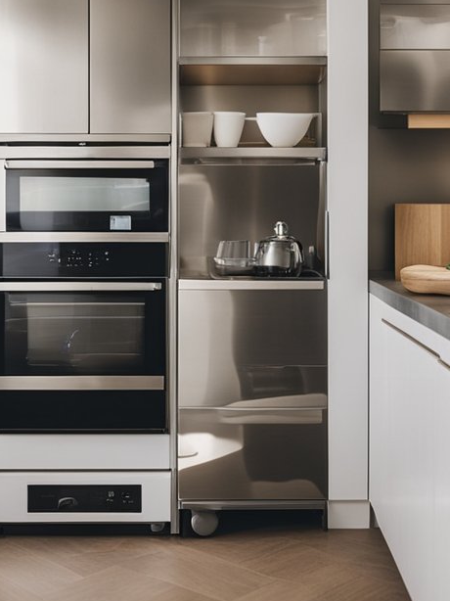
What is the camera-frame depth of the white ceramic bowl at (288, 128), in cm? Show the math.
Opposite edges: (255, 117), (314, 118)
Real span across the line of sight ≈ 21.1 cm
Span in the image = √((314 - 255)² + (118 - 117)²) = 59 px
Focal length ≈ 900 px
Depth = focal length · real span / span in the image = 900 · 21.1 / 59 = 321.9 cm
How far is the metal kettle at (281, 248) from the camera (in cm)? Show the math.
Opposite edges: (278, 221), (278, 275)
Real span across the line of sight ≈ 19.7 cm
Span in the image = 275 - 221 = 54 px
Depth = focal length · real span / span in the image = 900 · 19.7 / 54 = 328.3 cm
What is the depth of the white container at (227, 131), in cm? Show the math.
Opposite edges: (229, 111), (229, 147)
Real span across the line of sight ≈ 13.2 cm
Span in the image = 147 - 111 = 36 px
Depth = focal length · real span / span in the image = 900 · 13.2 / 36 = 330.0 cm
